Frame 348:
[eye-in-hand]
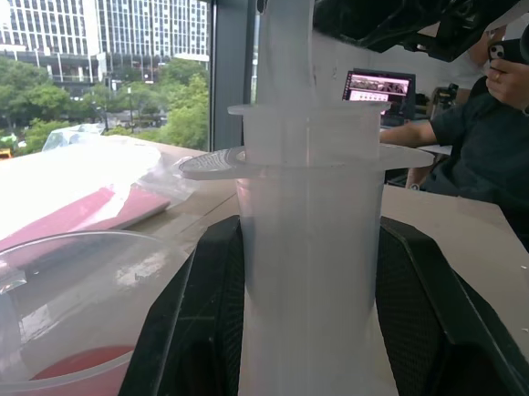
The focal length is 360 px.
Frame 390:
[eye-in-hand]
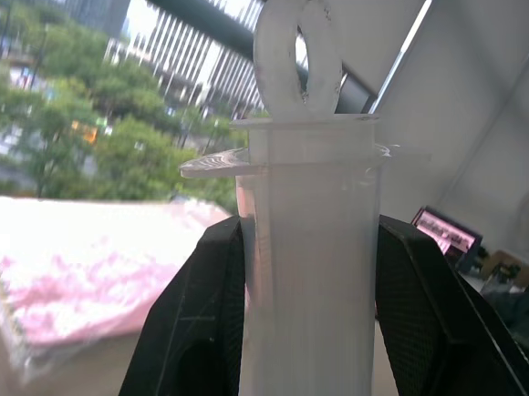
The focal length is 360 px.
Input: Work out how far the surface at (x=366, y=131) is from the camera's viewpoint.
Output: Around 8.3 cm.
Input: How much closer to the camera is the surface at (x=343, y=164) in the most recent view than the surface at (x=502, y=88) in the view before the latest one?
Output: 75.7 cm.
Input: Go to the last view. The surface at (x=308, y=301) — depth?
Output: Around 9.2 cm.
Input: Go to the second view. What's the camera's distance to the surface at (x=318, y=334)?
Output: Around 9.4 cm.
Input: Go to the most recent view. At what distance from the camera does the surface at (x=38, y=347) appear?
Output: Around 32.3 cm.
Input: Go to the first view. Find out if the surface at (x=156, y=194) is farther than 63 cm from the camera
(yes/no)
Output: No.
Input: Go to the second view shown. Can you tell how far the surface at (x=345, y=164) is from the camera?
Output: Around 8.4 cm.
